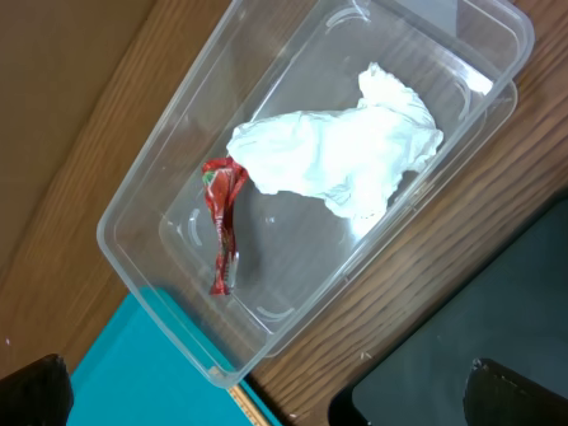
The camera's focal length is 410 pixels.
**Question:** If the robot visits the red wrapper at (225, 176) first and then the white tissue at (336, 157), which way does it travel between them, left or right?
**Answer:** right

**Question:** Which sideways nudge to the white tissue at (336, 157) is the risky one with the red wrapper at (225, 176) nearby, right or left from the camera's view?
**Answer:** left

